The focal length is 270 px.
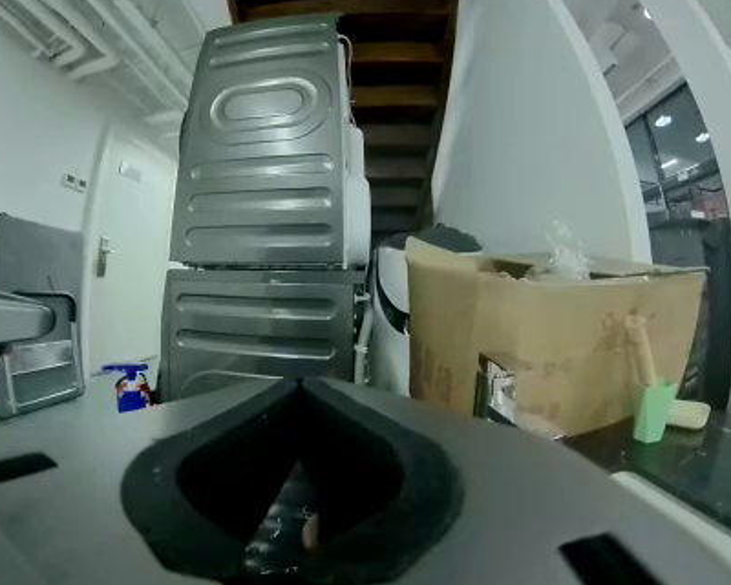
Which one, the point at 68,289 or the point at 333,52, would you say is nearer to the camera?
the point at 333,52

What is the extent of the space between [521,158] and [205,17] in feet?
6.205

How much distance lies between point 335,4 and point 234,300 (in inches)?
64.53

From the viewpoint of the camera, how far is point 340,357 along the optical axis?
25.78 inches

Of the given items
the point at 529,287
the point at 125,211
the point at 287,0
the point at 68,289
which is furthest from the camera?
the point at 125,211

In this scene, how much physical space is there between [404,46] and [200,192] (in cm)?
152.8

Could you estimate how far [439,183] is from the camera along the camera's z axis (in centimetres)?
209.5

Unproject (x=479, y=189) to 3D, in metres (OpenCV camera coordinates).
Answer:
(0.662, -0.556, 1.489)

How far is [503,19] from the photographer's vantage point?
89.2 cm

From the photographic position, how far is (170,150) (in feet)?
7.551

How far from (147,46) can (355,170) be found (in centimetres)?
192.7

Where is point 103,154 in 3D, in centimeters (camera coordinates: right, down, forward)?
(-208.4, -106.6, 140.7)

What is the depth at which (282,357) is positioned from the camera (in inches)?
25.33

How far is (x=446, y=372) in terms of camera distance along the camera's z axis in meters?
0.566

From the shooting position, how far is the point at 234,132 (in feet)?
2.001

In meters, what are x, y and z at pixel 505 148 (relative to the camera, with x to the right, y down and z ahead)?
(0.695, -0.647, 1.188)

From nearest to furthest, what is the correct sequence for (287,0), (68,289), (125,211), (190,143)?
1. (190,143)
2. (287,0)
3. (68,289)
4. (125,211)

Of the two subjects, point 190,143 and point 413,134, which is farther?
point 413,134

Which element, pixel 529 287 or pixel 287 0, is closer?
pixel 529 287

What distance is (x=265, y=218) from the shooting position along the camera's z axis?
62.8 cm

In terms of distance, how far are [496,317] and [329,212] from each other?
16.61 inches

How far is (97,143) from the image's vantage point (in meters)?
1.324

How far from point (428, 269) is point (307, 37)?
77.5 cm
